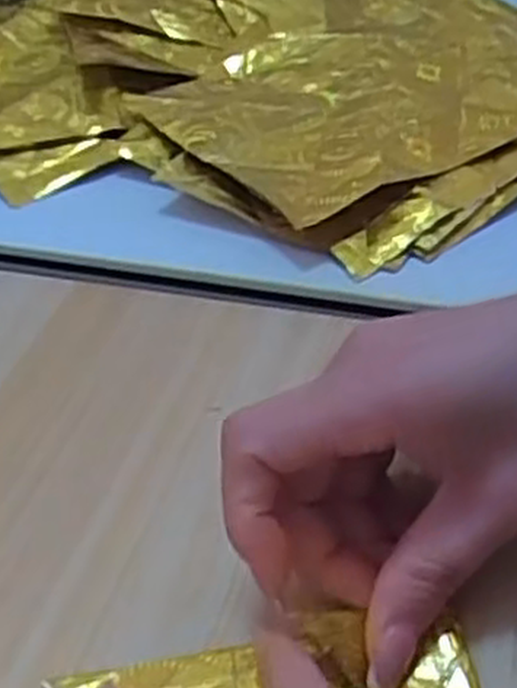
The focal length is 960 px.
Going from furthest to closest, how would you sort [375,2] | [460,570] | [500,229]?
[375,2] → [500,229] → [460,570]

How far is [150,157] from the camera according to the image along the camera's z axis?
42.9cm

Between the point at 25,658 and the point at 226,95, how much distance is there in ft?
0.90

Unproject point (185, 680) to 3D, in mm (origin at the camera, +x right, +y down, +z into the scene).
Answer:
(-18, 84, 248)

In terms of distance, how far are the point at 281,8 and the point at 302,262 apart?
202 millimetres

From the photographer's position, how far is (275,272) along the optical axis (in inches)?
14.47

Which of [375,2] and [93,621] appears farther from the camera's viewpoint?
[375,2]

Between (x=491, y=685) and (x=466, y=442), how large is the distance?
0.206 feet

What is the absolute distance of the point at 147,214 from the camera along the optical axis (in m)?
0.41

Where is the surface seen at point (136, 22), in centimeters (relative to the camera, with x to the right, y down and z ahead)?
(-6.4, -16.9, 49.6)

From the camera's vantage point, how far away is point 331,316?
35.6 centimetres

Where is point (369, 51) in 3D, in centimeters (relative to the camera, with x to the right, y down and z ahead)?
(5.4, -14.2, 45.4)

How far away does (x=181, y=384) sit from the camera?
1.098ft

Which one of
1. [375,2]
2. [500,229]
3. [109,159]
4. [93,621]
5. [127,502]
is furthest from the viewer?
[375,2]

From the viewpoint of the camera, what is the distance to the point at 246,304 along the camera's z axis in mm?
365

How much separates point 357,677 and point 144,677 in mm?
53

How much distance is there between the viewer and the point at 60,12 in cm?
49.9

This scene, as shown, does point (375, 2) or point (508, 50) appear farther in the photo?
point (375, 2)

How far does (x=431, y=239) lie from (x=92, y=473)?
0.16 meters

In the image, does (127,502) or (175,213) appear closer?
(127,502)

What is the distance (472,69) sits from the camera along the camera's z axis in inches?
17.44

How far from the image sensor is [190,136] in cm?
42.0
